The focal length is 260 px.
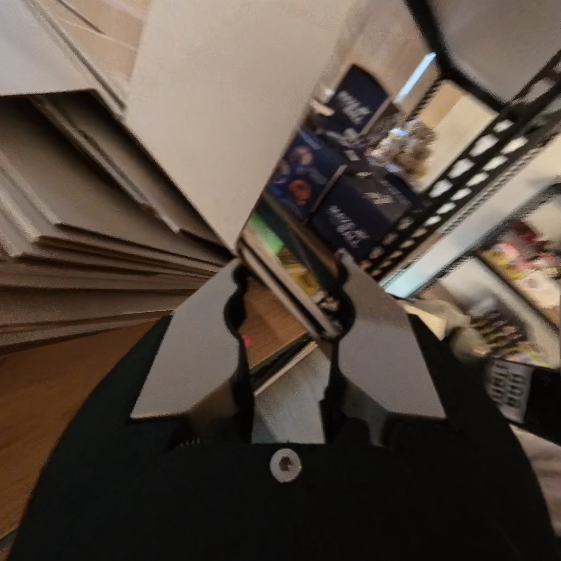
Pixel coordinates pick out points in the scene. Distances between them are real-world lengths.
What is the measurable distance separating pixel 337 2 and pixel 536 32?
2.833 feet

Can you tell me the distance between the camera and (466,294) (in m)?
2.37

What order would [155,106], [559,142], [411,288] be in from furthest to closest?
[411,288], [559,142], [155,106]

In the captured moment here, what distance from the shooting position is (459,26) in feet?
2.65

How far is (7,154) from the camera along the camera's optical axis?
11.3 cm

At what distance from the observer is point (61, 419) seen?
0.25m

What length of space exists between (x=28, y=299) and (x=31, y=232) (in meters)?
0.03

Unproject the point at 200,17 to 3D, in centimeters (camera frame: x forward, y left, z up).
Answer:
(7.2, 2.1, 7.0)

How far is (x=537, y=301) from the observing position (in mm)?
1653

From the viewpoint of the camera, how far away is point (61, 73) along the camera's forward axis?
0.13m

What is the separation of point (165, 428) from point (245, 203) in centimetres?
6.6

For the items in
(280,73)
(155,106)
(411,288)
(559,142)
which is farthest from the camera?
(411,288)

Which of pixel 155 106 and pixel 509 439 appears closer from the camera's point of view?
pixel 509 439

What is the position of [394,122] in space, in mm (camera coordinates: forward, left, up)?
(850, -376, 518)

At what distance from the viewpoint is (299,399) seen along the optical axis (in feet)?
5.64

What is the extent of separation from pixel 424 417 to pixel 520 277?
7.443 feet

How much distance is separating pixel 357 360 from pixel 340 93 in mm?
949

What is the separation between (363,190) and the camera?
2.033ft

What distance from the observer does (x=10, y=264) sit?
13.7 centimetres

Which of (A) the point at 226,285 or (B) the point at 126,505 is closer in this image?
(B) the point at 126,505

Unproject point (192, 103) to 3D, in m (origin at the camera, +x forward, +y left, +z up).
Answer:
(0.080, 0.026, 0.053)

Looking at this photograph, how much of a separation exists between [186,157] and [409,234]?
0.49 meters

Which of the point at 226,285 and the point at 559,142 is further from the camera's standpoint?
the point at 559,142
